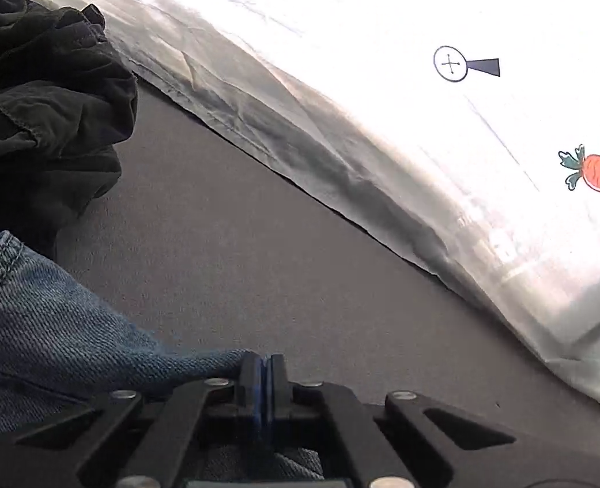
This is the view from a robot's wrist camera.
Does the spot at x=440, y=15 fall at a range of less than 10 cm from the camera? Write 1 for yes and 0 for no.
0

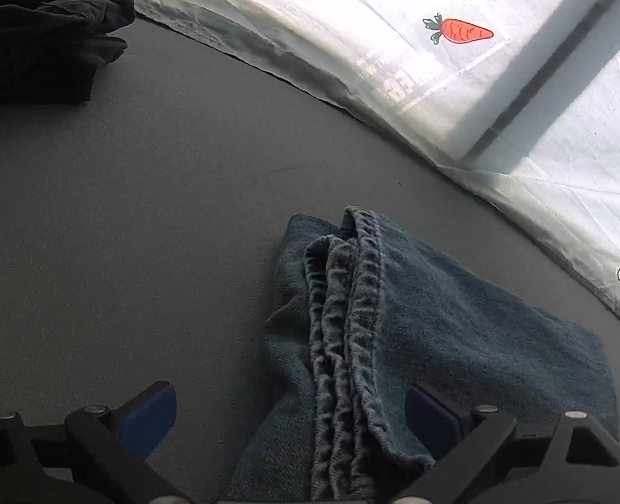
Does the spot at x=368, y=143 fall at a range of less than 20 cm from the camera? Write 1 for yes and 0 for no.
0

